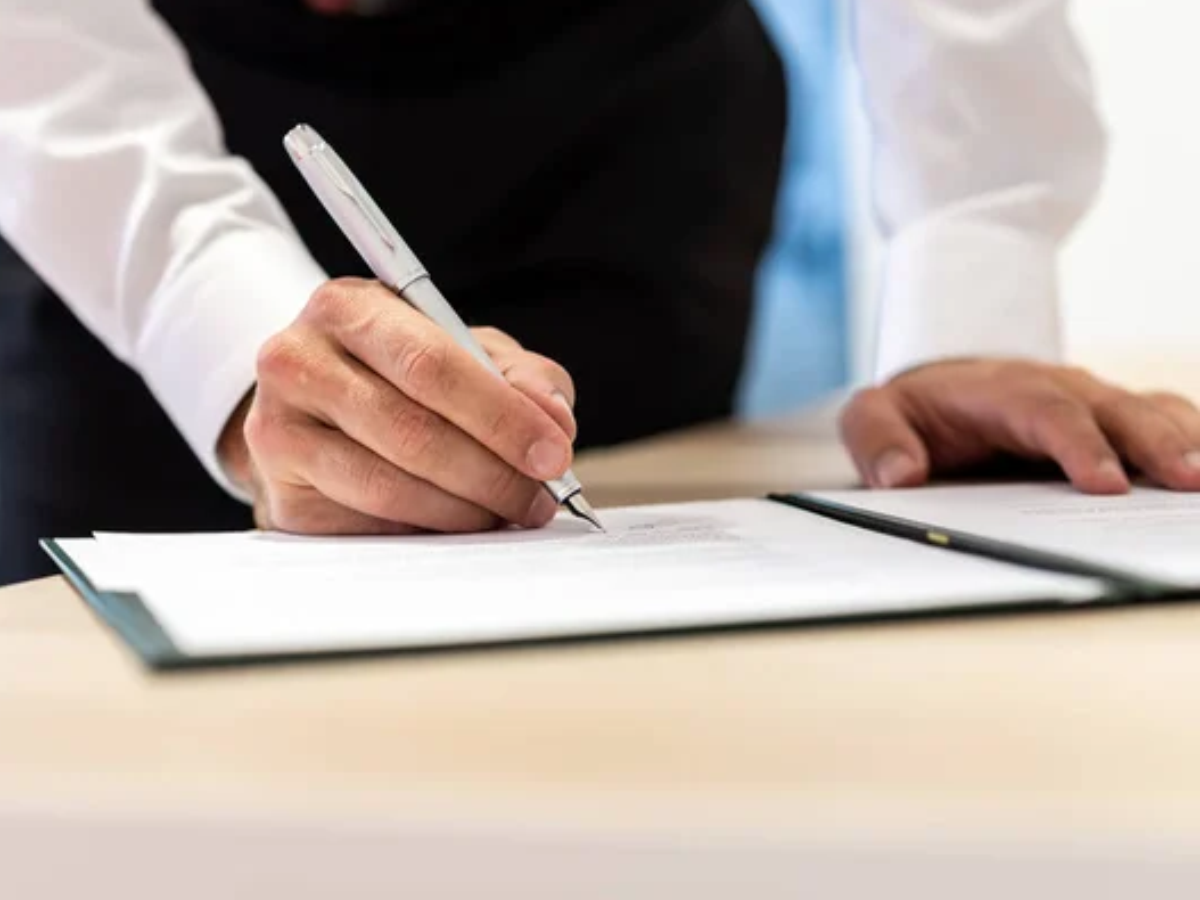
The silver pen at [399, 267] and the document at [522, 582] are 13.9 cm apart.
The silver pen at [399, 267] and the document at [522, 582] differ in depth, and the closer of them is the document.
Of point [112, 486] and point [383, 295], the one sitting further away is point [112, 486].
The scene depth at point [194, 142] is 82.0 cm.
